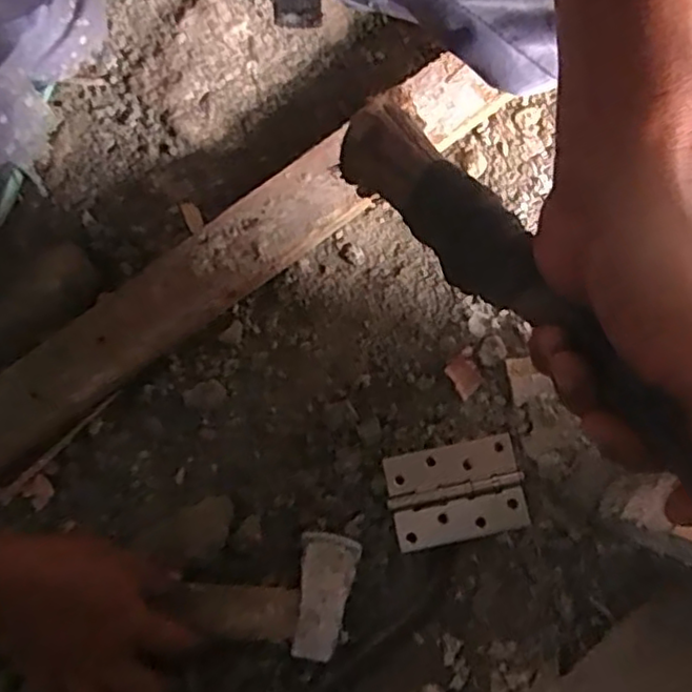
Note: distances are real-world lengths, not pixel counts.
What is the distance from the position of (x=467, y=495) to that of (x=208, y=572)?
200mm

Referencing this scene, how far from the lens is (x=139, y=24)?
23.50 inches

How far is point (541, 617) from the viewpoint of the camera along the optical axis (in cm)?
50.6

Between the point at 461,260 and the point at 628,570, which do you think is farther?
the point at 628,570

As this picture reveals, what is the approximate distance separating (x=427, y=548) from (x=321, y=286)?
221 mm

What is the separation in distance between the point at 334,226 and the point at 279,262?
0.171 feet

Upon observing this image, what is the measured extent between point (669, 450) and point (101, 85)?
541mm

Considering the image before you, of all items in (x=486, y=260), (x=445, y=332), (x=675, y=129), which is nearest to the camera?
(x=675, y=129)

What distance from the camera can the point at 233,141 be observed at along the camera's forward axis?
578 mm

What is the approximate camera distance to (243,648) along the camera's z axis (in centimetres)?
53.4

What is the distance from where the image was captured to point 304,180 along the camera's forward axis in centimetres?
52.8

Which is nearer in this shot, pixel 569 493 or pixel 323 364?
pixel 569 493

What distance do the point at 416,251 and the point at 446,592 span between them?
0.872 ft

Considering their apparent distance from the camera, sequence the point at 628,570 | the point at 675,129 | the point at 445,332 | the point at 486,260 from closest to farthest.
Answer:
the point at 675,129 → the point at 486,260 → the point at 628,570 → the point at 445,332

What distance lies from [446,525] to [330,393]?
13.5 cm

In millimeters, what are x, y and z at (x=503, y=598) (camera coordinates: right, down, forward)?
(118, 187, 516)

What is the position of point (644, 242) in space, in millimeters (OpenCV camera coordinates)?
(97, -34, 216)

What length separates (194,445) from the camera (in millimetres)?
558

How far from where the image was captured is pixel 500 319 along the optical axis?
0.545 metres

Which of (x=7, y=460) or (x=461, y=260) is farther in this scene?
(x=7, y=460)

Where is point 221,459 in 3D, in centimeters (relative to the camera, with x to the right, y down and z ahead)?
(-9.6, 8.8, 55.5)

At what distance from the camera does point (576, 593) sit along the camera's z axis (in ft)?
1.644

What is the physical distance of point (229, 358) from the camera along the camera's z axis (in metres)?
0.566
